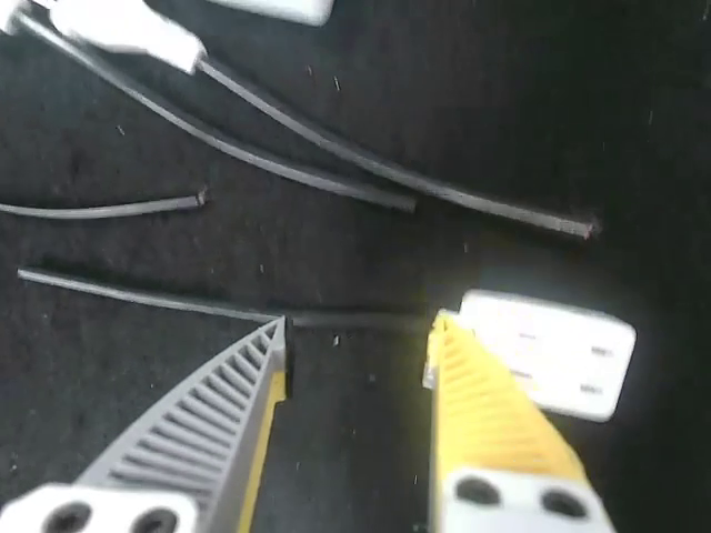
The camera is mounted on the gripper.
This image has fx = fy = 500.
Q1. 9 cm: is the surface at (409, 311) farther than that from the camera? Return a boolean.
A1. True

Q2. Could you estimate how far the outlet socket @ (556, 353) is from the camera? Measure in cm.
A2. 14.9 cm

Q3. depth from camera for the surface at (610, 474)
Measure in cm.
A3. 17.4 cm

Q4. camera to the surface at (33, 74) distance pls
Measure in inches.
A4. 6.3 in

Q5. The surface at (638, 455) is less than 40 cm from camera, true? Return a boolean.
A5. True

